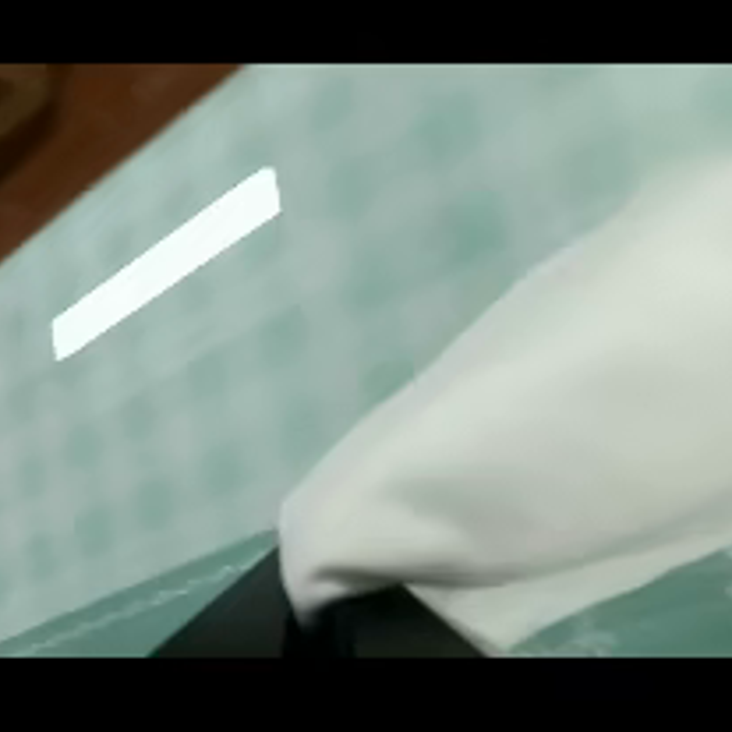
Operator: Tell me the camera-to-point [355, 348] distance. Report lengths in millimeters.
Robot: roughly 559 millimetres
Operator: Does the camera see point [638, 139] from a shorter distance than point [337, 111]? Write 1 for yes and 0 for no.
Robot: 1
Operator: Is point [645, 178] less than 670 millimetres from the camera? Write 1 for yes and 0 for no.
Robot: 1
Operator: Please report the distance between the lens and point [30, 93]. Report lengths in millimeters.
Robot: roughly 1996 millimetres
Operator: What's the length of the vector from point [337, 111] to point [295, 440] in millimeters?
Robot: roughly 242 millimetres
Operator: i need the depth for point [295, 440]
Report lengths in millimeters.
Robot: roughly 573 millimetres
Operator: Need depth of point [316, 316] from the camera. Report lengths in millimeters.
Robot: roughly 580 millimetres
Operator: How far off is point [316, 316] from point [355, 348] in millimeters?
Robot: roughly 42 millimetres
